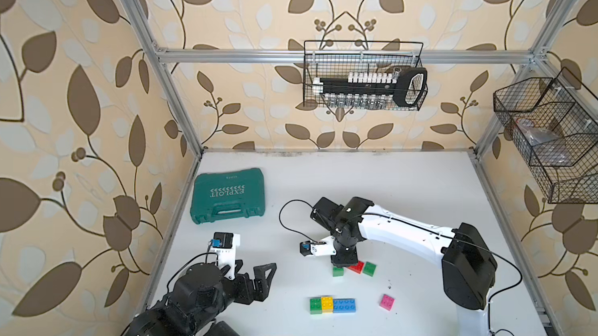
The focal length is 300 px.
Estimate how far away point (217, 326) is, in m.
0.684
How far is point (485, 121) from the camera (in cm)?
115.3
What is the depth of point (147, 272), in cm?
93.2
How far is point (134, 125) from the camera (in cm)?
86.0
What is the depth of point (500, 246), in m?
0.979
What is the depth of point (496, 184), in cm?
117.2
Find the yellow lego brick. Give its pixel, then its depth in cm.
(327, 302), 81.3 cm
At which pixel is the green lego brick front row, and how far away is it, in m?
(315, 304), 0.813 m
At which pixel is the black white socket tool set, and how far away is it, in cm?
(405, 87), 84.8 cm
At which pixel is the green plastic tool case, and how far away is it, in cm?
(241, 194), 103.4 cm
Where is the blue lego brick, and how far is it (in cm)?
(339, 305), 82.7 cm
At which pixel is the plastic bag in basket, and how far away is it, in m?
(548, 146), 0.710 m
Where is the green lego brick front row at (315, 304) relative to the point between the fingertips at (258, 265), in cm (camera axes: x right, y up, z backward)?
13.0, -14.3, -12.9
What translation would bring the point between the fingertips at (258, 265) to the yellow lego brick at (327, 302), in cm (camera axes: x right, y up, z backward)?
16.3, -13.8, -12.8
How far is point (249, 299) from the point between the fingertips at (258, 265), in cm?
11.2
